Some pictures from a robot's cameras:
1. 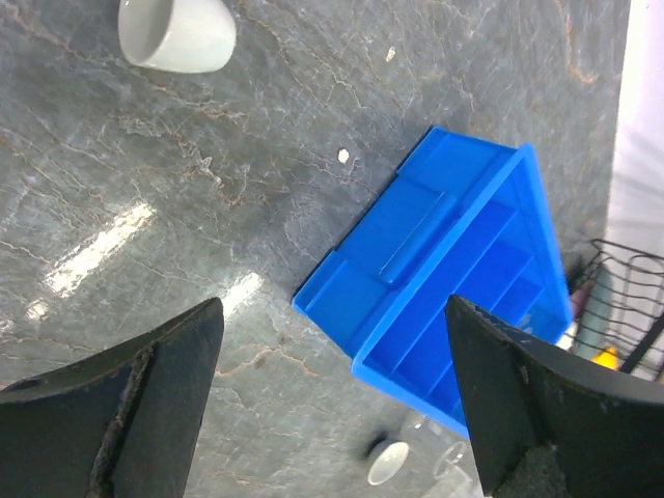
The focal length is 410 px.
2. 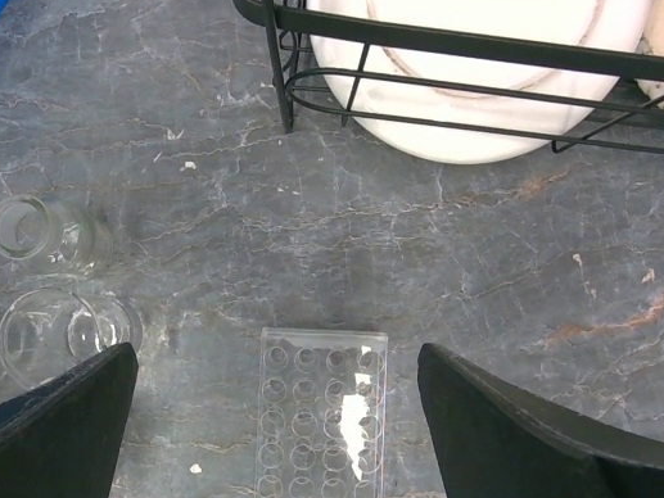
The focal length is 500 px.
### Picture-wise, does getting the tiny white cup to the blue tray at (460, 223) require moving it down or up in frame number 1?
Down

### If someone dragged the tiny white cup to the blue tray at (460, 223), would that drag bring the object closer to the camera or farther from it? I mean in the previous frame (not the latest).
Farther

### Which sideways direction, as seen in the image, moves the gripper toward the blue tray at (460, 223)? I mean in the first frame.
Right

